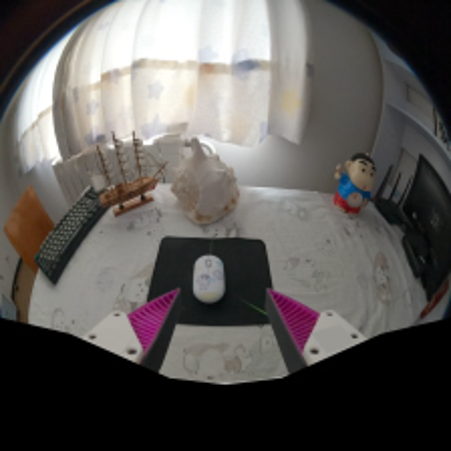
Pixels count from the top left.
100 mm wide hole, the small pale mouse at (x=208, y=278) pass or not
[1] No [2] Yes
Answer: 2
